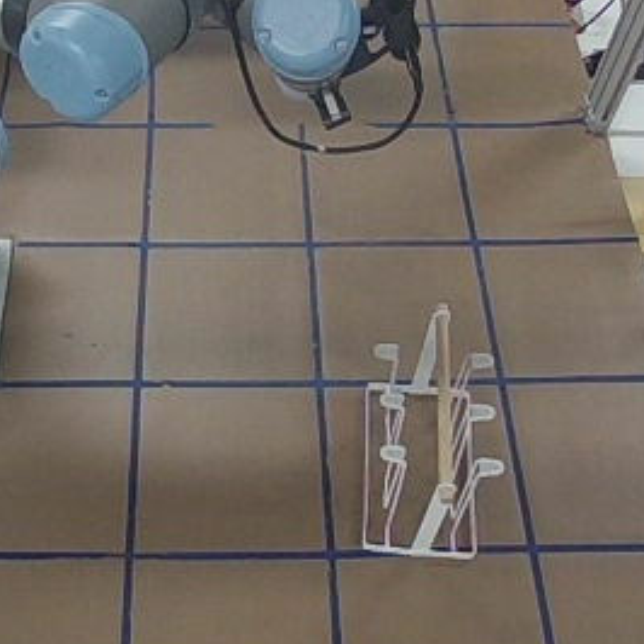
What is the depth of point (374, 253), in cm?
128.7
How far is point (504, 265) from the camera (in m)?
1.276
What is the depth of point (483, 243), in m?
1.298
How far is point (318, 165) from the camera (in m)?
1.379
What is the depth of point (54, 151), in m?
1.391
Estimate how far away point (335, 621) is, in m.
1.024
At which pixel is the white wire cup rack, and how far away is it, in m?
(417, 492), 1.085 m
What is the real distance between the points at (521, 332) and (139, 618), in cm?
64.2
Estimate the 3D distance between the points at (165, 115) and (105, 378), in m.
0.508
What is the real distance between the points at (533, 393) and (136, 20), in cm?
77.5
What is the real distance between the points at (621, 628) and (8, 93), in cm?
119.9
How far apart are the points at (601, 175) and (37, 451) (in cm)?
93.7
